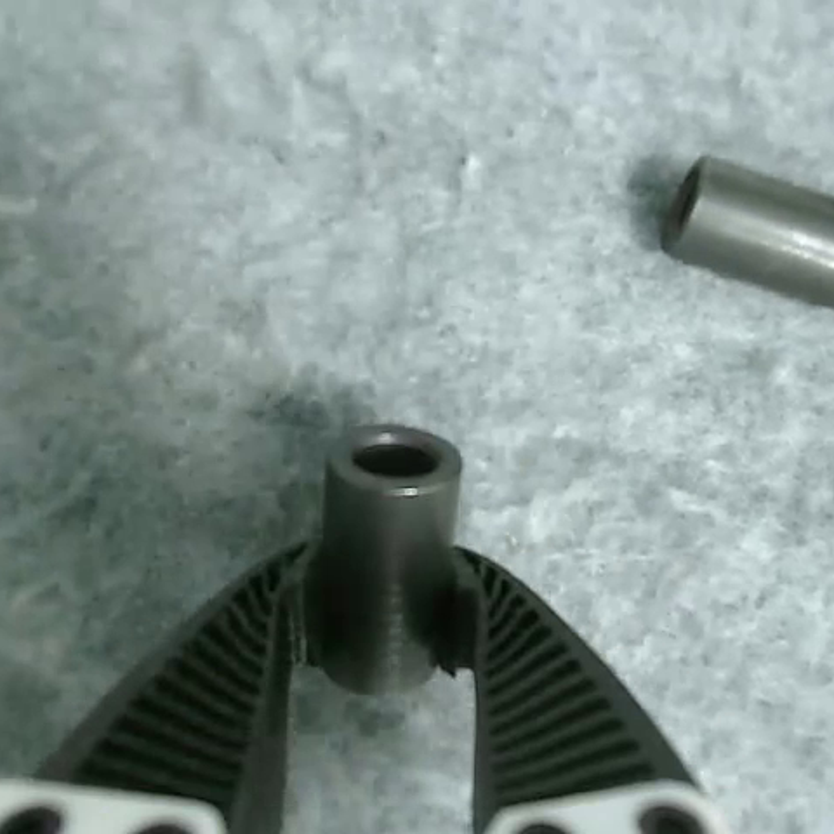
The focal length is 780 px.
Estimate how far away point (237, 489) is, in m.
0.127
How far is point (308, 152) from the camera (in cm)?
14.3
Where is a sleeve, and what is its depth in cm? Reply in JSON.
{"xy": [391, 522], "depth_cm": 9.7}
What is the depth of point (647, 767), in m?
0.079
